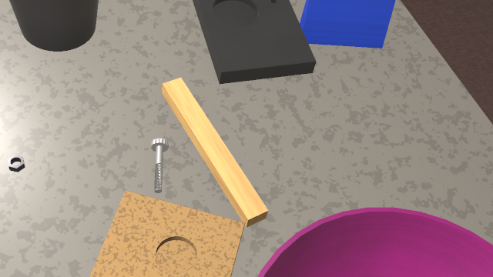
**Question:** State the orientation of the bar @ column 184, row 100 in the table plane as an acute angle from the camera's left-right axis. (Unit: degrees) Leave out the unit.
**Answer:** 60

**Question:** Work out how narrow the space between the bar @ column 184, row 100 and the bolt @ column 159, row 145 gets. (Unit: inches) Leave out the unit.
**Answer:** 0.7

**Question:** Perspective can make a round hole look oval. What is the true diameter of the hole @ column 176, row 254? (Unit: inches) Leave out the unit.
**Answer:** 1.0

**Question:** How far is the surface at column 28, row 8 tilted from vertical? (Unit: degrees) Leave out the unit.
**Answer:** 7

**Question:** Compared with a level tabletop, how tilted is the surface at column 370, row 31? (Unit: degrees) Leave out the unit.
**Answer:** 73

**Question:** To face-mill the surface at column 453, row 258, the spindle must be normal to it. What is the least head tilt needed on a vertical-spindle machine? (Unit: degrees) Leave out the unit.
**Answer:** 56

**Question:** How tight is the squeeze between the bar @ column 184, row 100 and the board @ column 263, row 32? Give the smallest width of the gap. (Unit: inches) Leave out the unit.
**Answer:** 1.1

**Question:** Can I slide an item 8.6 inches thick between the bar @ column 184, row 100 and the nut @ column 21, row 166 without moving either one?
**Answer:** No.

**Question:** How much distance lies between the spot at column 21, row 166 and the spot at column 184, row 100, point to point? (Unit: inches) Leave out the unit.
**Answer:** 4.7

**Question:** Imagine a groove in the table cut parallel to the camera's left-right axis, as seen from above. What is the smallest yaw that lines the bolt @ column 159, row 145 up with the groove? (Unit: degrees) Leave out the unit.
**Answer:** 87

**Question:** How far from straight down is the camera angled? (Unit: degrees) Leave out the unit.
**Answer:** 37

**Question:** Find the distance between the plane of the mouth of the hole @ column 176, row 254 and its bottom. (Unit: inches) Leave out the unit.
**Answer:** 0.2

